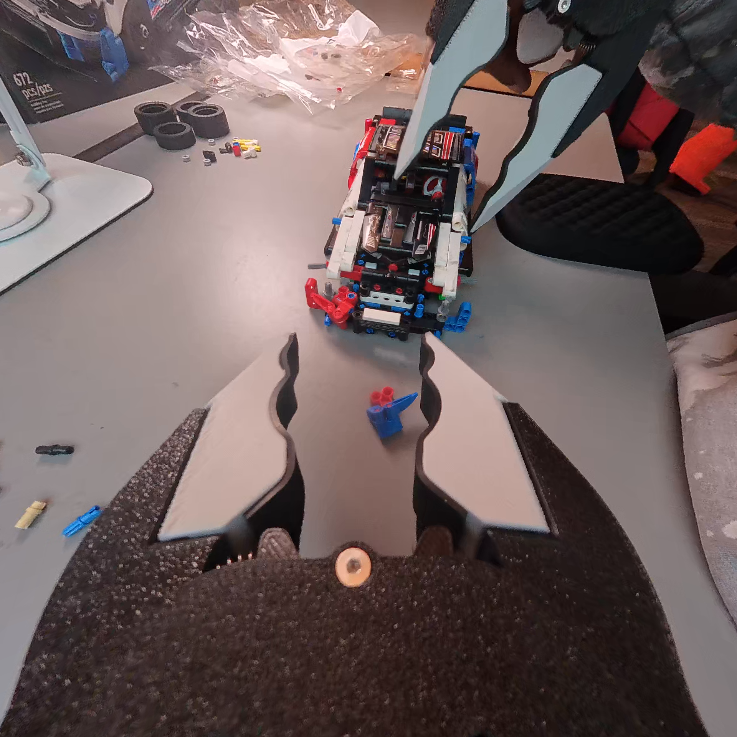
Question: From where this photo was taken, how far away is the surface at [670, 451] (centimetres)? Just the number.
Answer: 18.7

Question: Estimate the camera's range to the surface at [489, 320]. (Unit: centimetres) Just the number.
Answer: 24.1

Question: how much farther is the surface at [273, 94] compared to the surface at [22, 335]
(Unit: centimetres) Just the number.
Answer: 23.1

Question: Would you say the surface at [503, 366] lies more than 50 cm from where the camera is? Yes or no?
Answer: No

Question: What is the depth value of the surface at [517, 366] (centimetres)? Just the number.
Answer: 21.8

